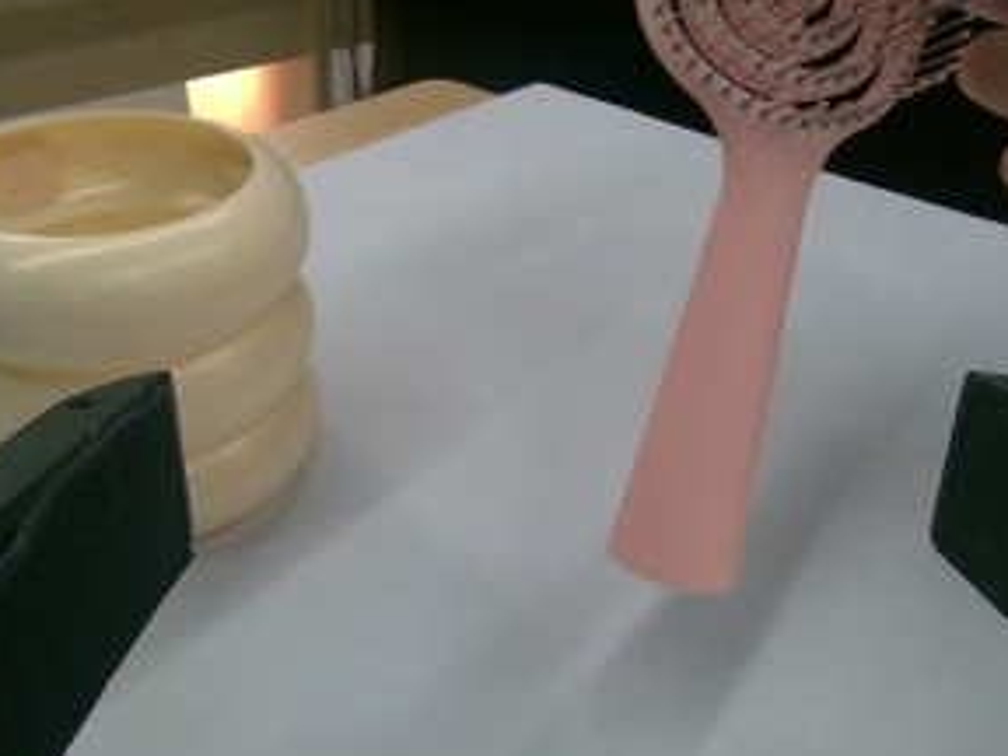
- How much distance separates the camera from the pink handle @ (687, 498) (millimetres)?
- Approximately 168 millimetres.
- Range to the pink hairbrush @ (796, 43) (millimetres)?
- Roughly 159 millimetres from the viewpoint.
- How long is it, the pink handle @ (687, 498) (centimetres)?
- 9.6 centimetres.
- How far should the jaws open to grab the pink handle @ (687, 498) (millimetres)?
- About 22 millimetres, judging by the image.
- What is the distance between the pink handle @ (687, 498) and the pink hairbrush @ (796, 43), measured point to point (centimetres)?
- About 10.0 centimetres apart.
